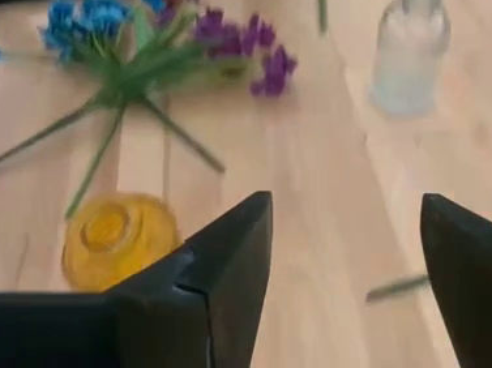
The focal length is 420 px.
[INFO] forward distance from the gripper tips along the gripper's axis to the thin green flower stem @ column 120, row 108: 32cm
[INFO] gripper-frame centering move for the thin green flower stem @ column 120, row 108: left: 21cm, down: 7cm
